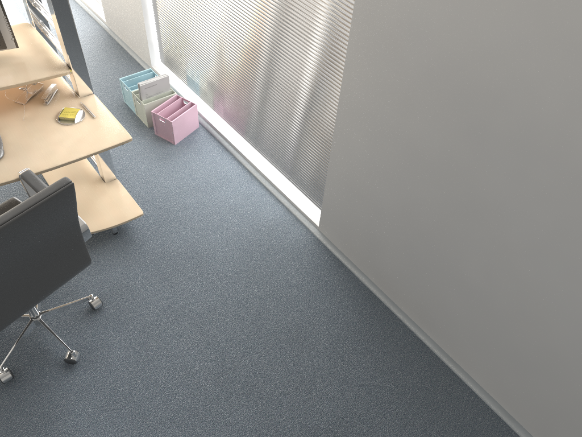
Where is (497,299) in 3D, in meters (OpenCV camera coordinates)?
(0.83, 0.32, 2.03)

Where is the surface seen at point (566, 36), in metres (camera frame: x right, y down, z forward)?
(0.75, -0.50, 1.38)

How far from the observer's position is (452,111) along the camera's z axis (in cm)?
180

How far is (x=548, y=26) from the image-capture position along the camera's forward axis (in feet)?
4.60

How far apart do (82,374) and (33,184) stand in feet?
2.97

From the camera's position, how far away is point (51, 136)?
2.29 metres

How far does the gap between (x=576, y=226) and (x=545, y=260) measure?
0.20 m

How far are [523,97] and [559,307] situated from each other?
0.77m

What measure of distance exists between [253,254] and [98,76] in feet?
6.84

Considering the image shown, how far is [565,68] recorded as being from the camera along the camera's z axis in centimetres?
142

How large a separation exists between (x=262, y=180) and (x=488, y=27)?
6.13 ft

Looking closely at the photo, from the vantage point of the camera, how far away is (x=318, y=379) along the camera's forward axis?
238 centimetres

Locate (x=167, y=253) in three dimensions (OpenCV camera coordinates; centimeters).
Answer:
(-69, 19, 281)

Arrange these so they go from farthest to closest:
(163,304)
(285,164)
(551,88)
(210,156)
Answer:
(210,156) → (285,164) → (163,304) → (551,88)

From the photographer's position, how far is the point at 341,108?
2.29m

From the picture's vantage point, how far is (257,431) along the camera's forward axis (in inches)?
86.8

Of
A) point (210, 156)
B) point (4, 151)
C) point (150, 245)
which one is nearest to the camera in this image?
point (4, 151)

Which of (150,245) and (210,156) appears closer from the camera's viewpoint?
(150,245)

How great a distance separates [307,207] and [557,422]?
1650mm

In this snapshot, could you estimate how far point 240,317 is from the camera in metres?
2.57

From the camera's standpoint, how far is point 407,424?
7.44 feet

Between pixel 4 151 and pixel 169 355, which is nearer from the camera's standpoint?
pixel 4 151

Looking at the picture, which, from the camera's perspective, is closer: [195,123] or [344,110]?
[344,110]
